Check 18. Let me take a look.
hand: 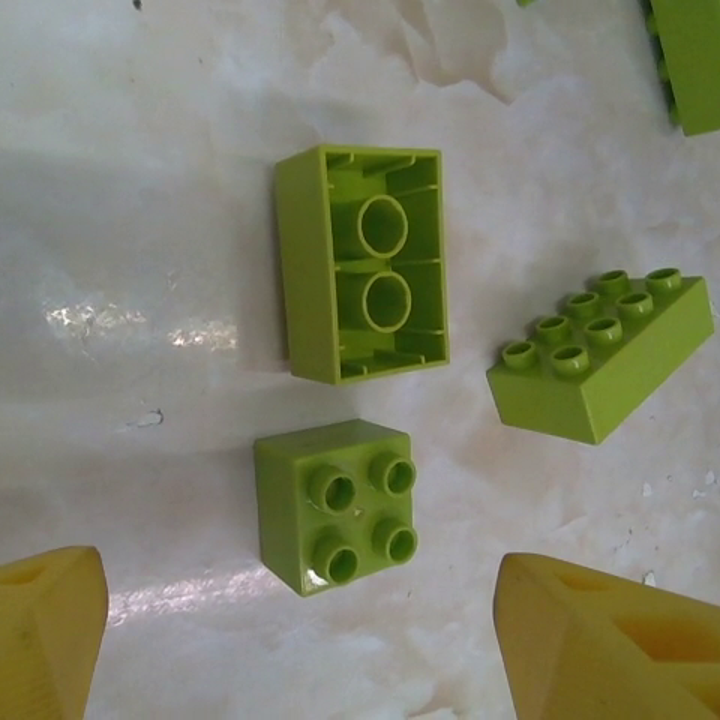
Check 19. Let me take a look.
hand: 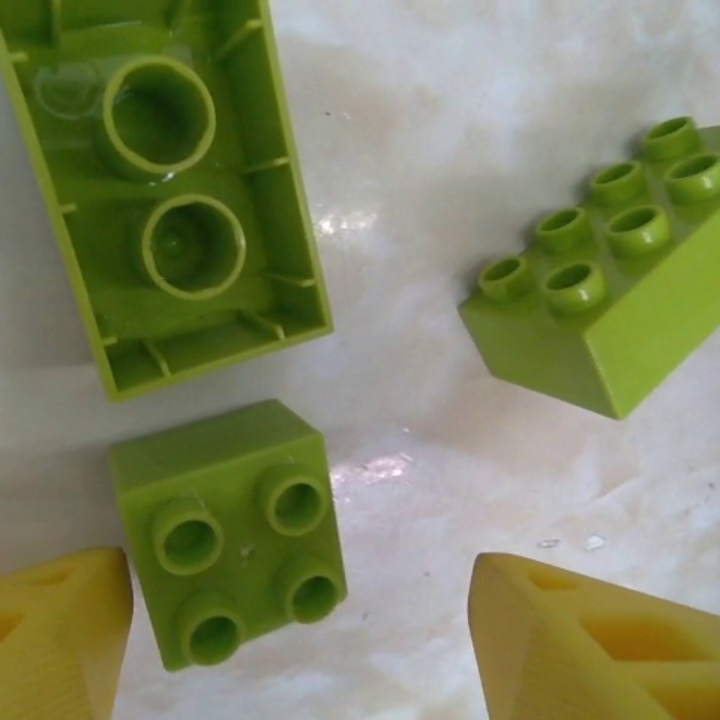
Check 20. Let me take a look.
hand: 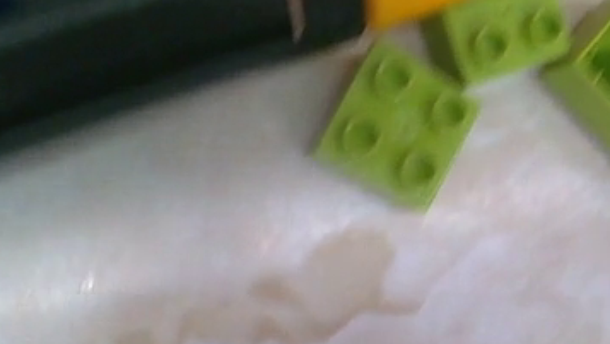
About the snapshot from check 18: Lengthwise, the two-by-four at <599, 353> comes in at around 2.6 inches.
